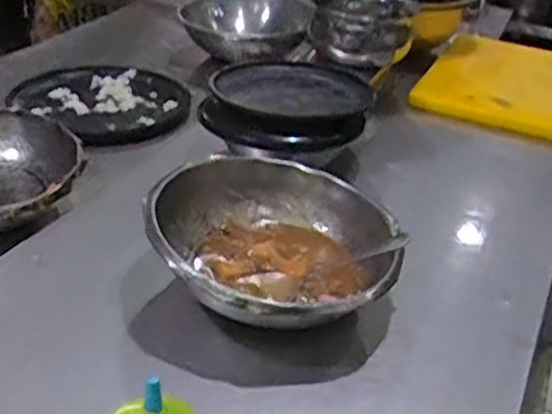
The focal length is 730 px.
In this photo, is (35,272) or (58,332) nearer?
(58,332)

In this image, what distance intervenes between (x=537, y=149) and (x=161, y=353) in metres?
0.84

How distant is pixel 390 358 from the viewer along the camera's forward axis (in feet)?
2.54

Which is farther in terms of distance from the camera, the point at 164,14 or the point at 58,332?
the point at 164,14

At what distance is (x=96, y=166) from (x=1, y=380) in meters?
0.52

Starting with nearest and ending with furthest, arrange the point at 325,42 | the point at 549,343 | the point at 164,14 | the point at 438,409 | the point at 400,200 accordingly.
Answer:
the point at 438,409 < the point at 400,200 < the point at 325,42 < the point at 164,14 < the point at 549,343

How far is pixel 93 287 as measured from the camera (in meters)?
0.87

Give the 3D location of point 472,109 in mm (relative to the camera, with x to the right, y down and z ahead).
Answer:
(413, -205, 1554)

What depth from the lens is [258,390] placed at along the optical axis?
0.75 metres

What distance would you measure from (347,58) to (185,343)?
82.5 centimetres

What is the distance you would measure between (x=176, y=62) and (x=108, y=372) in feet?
4.31

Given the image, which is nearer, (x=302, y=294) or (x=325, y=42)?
(x=302, y=294)

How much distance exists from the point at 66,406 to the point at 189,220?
1.045ft

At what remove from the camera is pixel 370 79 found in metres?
1.44

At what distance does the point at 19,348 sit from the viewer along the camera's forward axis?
758mm

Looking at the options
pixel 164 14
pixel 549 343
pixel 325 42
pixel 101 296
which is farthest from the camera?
pixel 549 343

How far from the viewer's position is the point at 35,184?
1219 mm

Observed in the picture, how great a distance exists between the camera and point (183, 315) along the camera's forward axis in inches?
31.81

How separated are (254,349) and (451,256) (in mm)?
437

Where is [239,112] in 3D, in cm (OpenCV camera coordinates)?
(-5.6, -14.8, 114.4)

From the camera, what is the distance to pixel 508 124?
4.914 feet

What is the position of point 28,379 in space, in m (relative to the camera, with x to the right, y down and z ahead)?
(-0.249, 0.174, 0.731)

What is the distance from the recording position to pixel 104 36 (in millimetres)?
2025
